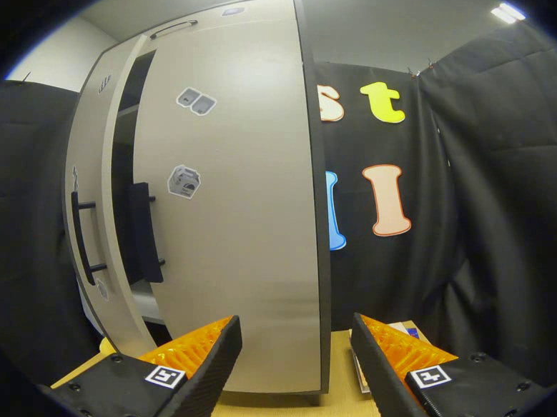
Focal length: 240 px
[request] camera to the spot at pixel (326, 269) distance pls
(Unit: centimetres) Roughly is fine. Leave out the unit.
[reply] 29
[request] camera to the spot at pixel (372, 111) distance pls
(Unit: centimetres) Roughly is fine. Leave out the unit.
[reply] 88
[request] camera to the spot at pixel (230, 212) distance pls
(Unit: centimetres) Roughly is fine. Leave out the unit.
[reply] 28
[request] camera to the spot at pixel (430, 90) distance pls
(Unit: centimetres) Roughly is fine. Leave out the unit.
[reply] 78
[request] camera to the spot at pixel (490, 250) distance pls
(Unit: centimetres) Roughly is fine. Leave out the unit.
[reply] 52
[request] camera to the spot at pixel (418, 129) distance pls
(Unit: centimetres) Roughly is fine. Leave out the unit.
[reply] 86
